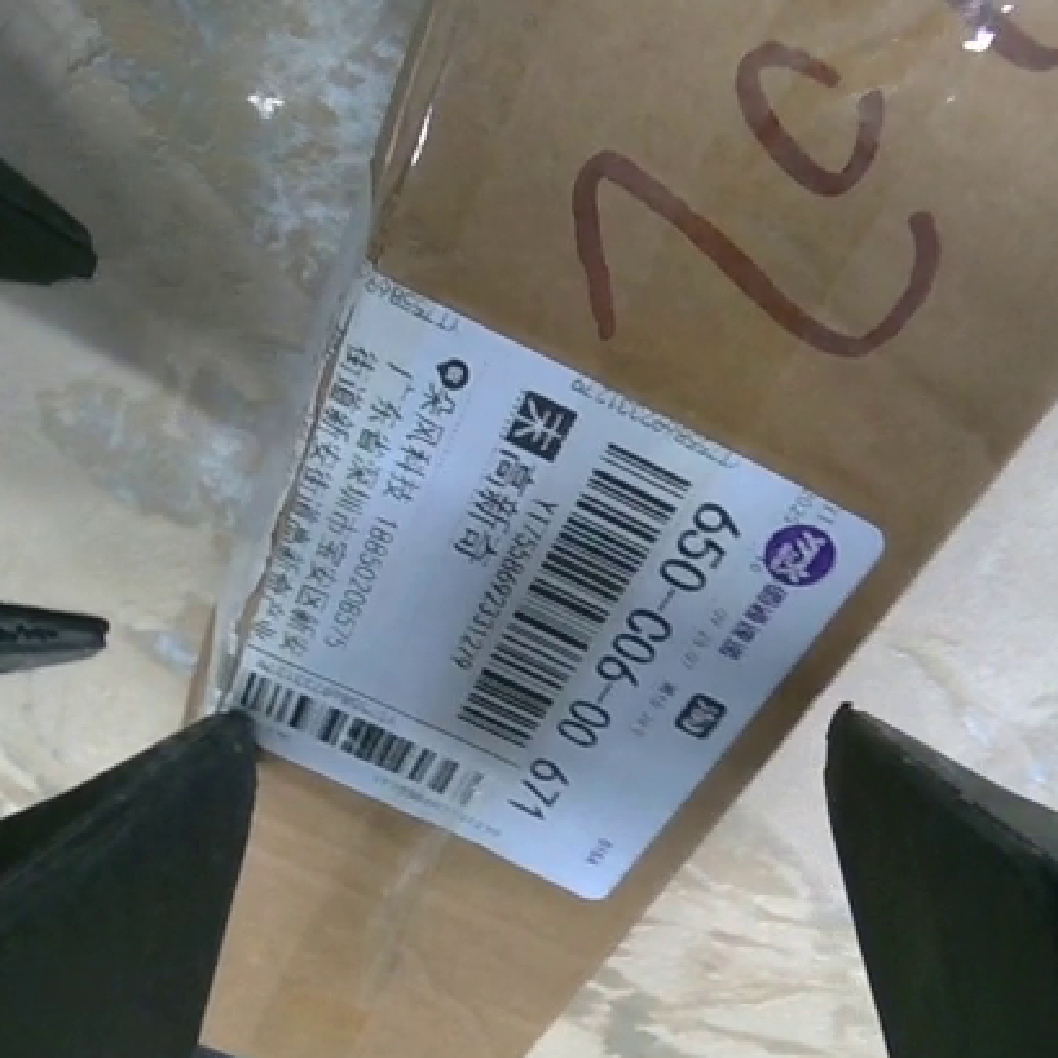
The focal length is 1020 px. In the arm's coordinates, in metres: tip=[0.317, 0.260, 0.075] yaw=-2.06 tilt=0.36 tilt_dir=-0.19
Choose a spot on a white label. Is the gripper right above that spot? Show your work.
White label: at (539, 596)
Spot straight below the gripper: (535, 733)
Gap right in the image ≈ 0.001 m
Gap up in the image ≈ 0.028 m
Image right, in the arm's axes = (cos(yaw), sin(yaw)) = (cos(-2.06), sin(-2.06)) = (-0.470, -0.883)
Image up, in the arm's axes = (-sin(yaw), cos(yaw)) = (0.883, -0.470)
Move = gap right · image right + gap up · image up = 0.001 · (-0.470, -0.883) + 0.028 · (0.883, -0.470) = (0.024, -0.014) m
Target = tip + move = (0.317, 0.260) + (0.024, -0.014) = (0.341, 0.246) m
Length of the move = √(0.024² + (-0.014)²) = 0.028 m
Lined up (within 0.02 m)? 0.028 ≥ 0.02, so no
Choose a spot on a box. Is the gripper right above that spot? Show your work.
Box: at (746, 257)
Spot straight below the gripper: (535, 733)
Gap right in the image ≈ 0.023 m
Gap up in the image ≈ 0.070 m
Image right, in the arm's axes = (cos(yaw), sin(yaw)) = (cos(-2.06), sin(-2.06)) = (-0.470, -0.883)
Image up, in the arm's axes = (-sin(yaw), cos(yaw)) = (0.883, -0.470)
Move = gap right · image right + gap up · image up = 0.023 · (-0.470, -0.883) + 0.070 · (0.883, -0.470) = (0.051, -0.053) m
Target = tip + move = (0.317, 0.260) + (0.051, -0.053) = (0.368, 0.207) m
Length of the move = √(0.051² + (-0.053)²) = 0.074 m
Lined up (within 0.02 m)? 0.074 ≥ 0.02, so no
